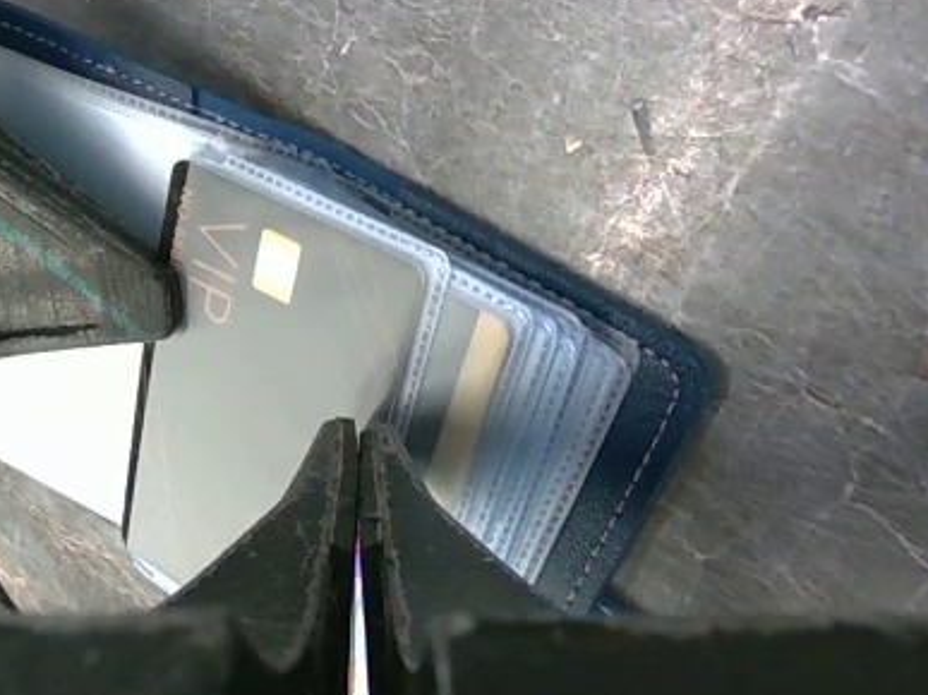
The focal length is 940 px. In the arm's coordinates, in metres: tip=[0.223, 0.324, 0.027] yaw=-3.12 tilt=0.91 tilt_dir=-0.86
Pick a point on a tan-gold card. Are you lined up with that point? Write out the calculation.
Tan-gold card: pixel (475, 382)
Where the gripper would land, going straight down: (421, 415)
Error right in the picture ≈ 0.017 m
Error up in the picture ≈ 0.011 m
Picture right, in the arm's axes = (cos(yaw), sin(yaw)) = (cos(-3.12), sin(-3.12)) = (-1.000, -0.022)
Picture up, in the arm's axes = (-sin(yaw), cos(yaw)) = (0.022, -1.000)
Move = error right × picture right + error up × picture up = 0.017 × (-1.000, -0.022) + 0.011 × (0.022, -1.000) = (-0.017, -0.011) m
Goal = tip + move = (0.223, 0.324) + (-0.017, -0.011) = (0.206, 0.313) m
Distance to move = √((-0.017)² + (-0.011)²) = 0.02025 m
Lined up (within 0.02 m)? 0.02025 ≥ 0.02, so no
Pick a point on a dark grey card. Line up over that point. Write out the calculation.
Dark grey card: pixel (267, 377)
Where the gripper would land, going straight down: (421, 415)
Error right in the picture ≈ -0.024 m
Error up in the picture ≈ 0.006 m
Picture right, in the arm's axes = (cos(yaw), sin(yaw)) = (cos(-3.12), sin(-3.12)) = (-1.000, -0.022)
Picture up, in the arm's axes = (-sin(yaw), cos(yaw)) = (0.022, -1.000)
Move = error right × picture right + error up × picture up = -0.024 × (-1.000, -0.022) + 0.006 × (0.022, -1.000) = (0.024, -0.005) m
Goal = tip + move = (0.223, 0.324) + (0.024, -0.005) = (0.247, 0.319) m
Distance to move = √(0.024² + (-0.005)²) = 0.025 m
Lined up before the move (within 0.02 m)? 0.025 ≥ 0.02, so no
